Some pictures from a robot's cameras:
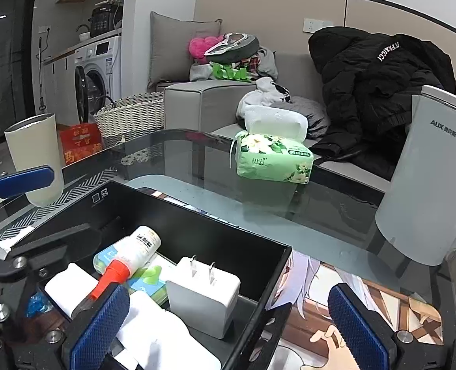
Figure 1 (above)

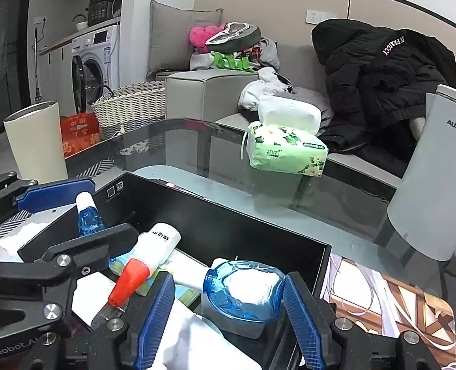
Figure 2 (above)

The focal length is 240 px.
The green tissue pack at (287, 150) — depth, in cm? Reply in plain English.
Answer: I'd say 36 centimetres.
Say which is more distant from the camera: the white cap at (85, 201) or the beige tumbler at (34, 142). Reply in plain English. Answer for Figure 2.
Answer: My answer is the beige tumbler.
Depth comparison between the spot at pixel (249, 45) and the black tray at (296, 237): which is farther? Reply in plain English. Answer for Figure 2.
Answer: The spot at pixel (249, 45) is more distant.
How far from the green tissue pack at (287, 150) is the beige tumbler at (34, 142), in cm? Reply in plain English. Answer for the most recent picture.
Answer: I'd say 35 centimetres.
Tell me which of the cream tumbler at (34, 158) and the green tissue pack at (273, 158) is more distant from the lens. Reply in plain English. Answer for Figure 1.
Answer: It would be the green tissue pack.
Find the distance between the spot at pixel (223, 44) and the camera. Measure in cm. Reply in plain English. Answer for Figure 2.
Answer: About 112 centimetres.
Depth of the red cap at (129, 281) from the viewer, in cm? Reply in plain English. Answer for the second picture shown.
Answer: About 14 centimetres.
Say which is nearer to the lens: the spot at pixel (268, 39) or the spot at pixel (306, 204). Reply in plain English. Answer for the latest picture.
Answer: The spot at pixel (306, 204), it seems.
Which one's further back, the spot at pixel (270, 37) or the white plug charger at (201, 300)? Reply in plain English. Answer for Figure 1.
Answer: The spot at pixel (270, 37), it's more distant.
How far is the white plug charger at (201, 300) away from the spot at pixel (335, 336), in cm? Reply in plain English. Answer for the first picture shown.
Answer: They're about 12 centimetres apart.
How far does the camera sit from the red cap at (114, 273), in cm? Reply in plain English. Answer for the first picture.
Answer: I'd estimate 16 centimetres.
